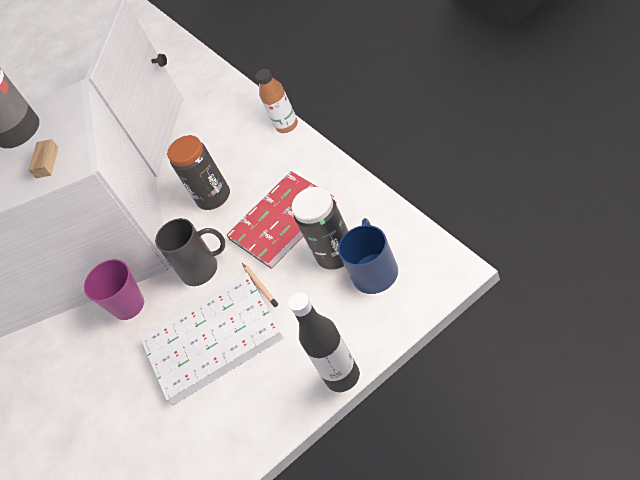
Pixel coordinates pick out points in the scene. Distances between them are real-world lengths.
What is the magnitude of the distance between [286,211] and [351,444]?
97.2 centimetres

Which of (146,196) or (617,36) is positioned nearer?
(146,196)

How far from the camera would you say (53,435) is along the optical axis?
1.599m

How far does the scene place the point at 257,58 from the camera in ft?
11.620

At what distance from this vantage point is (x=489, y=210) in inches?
109.69

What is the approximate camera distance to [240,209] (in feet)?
5.851

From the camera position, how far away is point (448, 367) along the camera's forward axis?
2515 mm

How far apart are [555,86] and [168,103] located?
1.526 m

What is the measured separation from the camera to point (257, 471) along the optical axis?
1.440m

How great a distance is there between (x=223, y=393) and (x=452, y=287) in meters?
0.425

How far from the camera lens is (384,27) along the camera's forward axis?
11.243ft

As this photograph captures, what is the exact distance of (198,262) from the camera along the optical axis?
1.659 m

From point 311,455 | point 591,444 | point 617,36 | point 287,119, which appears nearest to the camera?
point 287,119

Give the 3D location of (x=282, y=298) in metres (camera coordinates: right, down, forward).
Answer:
(-0.067, 0.104, 1.626)

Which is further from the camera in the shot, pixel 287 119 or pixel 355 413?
pixel 355 413

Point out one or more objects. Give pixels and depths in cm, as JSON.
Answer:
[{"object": "jar", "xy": [198, 172], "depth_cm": 171.6}, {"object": "block", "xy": [43, 158], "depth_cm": 154.8}]

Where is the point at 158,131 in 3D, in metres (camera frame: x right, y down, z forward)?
(-0.338, -0.227, 1.915)

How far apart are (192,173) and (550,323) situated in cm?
122.5
